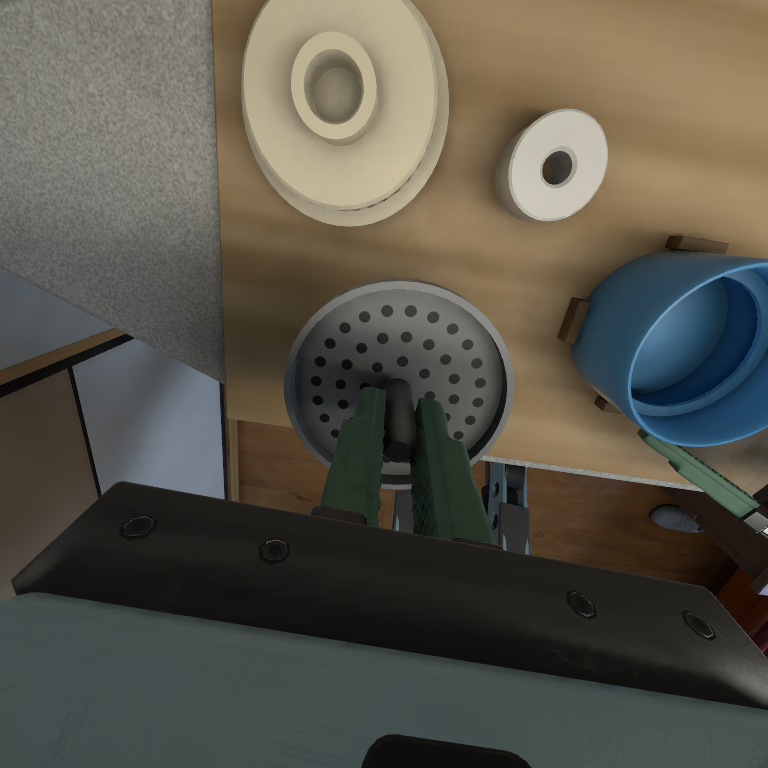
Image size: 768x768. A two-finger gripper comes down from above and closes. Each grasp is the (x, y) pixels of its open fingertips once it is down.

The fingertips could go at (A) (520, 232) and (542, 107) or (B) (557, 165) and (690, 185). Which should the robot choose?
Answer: A

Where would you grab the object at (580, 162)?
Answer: [[533, 100], [548, 236]]

